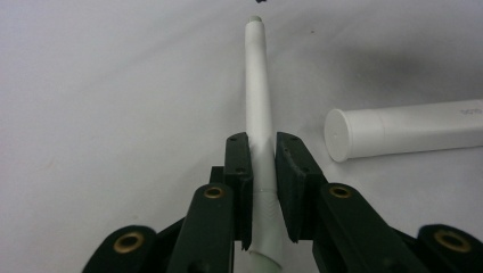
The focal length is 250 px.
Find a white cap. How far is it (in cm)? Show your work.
Location: (361, 132)
Edge pixels: (325, 135), (383, 135)
Apparent size = 383 - 325 = 58 px
Actual size ≈ 2.8 cm
Depth = focal length × actual size / apparent size = 250 × 2.8 / 58 = 12.1 cm
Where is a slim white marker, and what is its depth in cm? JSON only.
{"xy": [258, 85], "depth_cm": 12.0}
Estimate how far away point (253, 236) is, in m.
0.082
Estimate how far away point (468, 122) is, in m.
0.120
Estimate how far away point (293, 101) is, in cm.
16.1
